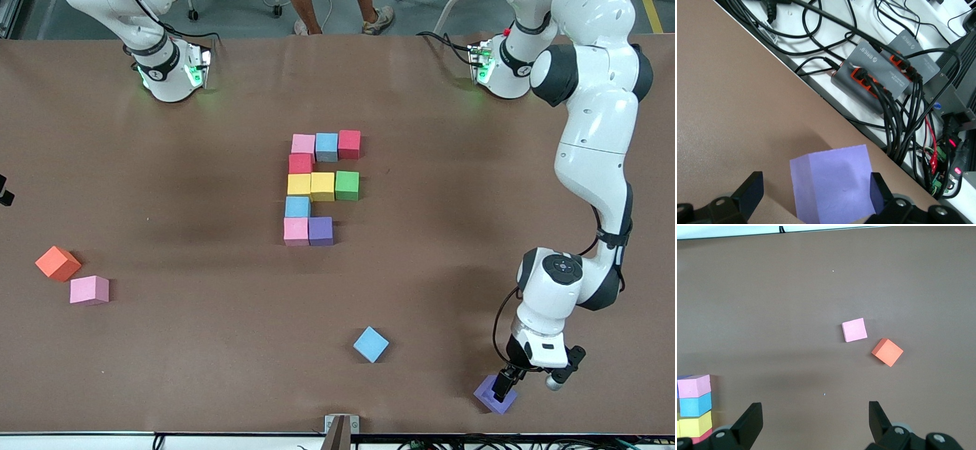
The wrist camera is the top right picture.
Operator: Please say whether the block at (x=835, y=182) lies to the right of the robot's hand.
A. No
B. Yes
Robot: B
